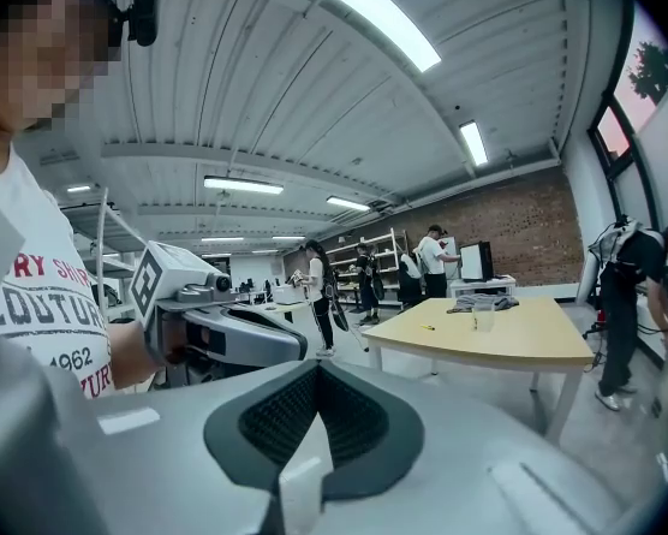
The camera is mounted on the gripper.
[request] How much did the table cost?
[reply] Can't tell from the photo
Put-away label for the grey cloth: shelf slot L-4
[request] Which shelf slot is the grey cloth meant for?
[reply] The grey cloth goes in shelf slot L-4.
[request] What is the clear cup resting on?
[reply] The light wooden-topped table
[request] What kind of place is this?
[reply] An indoor workshop or lab
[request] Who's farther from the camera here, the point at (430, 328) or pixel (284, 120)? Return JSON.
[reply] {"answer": "pixel (284, 120)"}
